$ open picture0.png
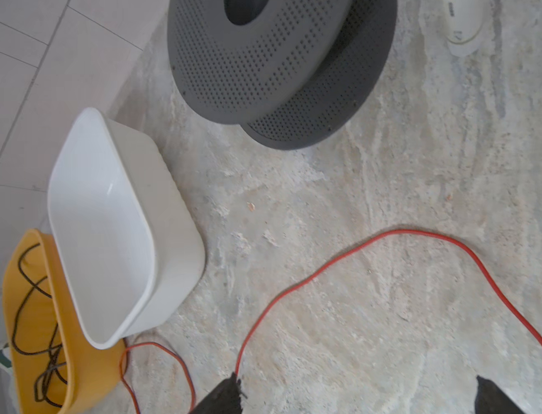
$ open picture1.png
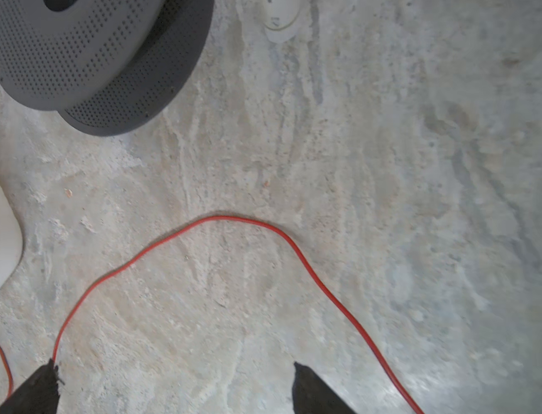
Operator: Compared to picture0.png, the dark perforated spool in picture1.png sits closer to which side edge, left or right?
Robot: left
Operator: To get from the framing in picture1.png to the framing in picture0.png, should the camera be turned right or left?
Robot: left
